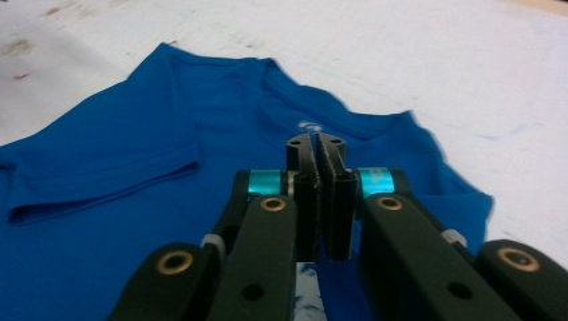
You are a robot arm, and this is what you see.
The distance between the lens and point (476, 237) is 15 centimetres.
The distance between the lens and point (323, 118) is 21 centimetres.
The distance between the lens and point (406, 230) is 6 centimetres.
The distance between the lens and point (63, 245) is 17 centimetres.
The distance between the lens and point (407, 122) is 19 centimetres.
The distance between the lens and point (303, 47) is 27 centimetres.
